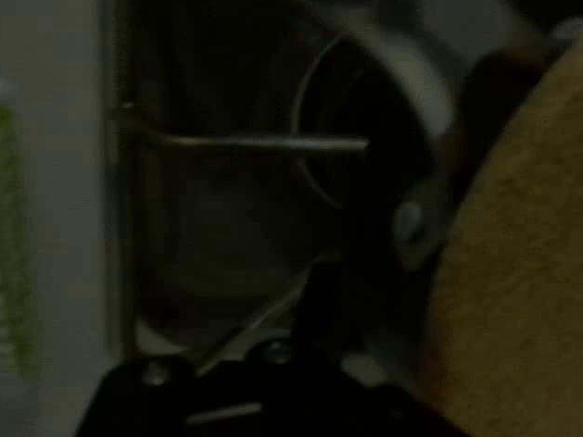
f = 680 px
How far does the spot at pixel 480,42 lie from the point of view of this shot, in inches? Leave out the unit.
4.5
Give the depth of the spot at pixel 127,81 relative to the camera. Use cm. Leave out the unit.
22.5
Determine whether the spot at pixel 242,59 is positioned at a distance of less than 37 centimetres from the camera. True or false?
true
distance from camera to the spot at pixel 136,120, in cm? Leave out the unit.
22.3
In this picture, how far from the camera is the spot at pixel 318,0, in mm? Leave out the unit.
97
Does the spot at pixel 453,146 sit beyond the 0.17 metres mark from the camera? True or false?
false
